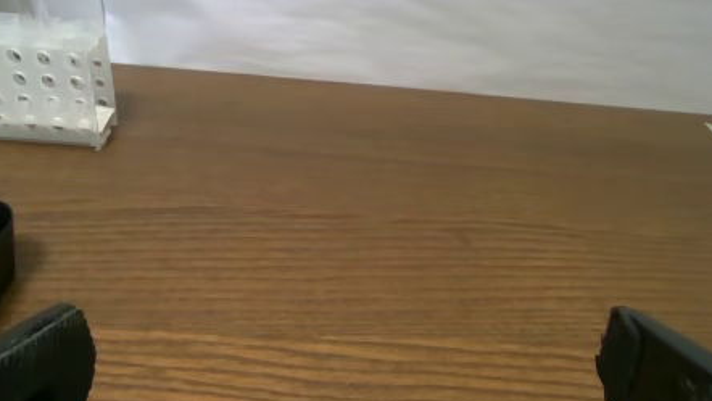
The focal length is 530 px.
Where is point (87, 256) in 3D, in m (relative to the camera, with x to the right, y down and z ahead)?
(-0.174, 0.036, 0.339)

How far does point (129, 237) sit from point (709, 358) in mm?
351

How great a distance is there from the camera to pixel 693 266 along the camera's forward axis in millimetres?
419

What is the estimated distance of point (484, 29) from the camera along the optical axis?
1.961 ft

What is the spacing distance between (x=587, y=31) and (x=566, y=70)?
0.050m

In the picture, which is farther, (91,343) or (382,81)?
(382,81)

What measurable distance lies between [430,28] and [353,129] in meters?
0.166

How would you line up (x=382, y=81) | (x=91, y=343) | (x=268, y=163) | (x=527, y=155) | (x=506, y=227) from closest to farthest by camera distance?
(x=91, y=343), (x=506, y=227), (x=268, y=163), (x=527, y=155), (x=382, y=81)

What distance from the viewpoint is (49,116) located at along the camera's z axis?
426mm

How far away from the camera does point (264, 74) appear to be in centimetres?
61.3

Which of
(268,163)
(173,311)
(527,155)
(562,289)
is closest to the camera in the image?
(173,311)

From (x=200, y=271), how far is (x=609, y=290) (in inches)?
11.28

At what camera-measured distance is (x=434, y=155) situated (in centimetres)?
50.6

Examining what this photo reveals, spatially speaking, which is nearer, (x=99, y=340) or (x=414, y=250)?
(x=99, y=340)

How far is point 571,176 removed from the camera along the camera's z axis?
0.509m

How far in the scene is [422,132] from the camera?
544 mm

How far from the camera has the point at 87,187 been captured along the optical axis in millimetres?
399

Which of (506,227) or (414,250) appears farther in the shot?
(506,227)

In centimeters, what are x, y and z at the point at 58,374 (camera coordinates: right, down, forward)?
(-4.8, 2.8, 8.5)

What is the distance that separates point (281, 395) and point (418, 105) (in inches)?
15.52

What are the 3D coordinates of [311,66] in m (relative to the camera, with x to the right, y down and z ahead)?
(-0.052, -0.158, 0.613)

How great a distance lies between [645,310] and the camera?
0.370 m

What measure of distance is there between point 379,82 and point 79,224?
38.2 centimetres
